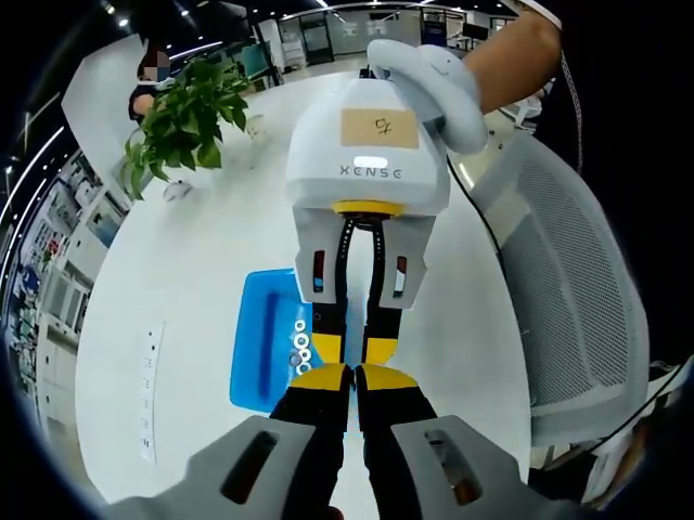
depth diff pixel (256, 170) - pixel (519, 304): 21.7 centimetres
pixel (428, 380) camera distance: 22.6 centimetres
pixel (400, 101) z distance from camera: 6.7 centimetres
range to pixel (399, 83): 7.1 centimetres
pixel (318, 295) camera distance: 14.7 centimetres
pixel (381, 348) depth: 14.9 centimetres
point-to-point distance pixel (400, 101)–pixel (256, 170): 54.3 centimetres
